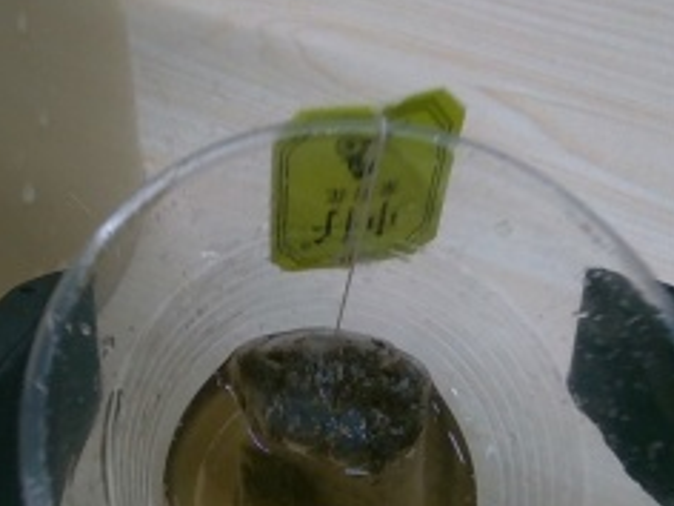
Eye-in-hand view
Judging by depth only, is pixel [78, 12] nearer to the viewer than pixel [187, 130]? yes
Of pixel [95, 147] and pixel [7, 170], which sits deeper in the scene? pixel [95, 147]
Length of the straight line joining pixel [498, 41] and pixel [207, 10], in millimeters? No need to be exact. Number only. 110
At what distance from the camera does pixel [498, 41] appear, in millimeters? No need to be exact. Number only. 239
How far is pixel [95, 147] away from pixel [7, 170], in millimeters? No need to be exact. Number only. 28
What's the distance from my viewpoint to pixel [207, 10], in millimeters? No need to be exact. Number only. 228
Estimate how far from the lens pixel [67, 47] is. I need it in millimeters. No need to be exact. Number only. 102
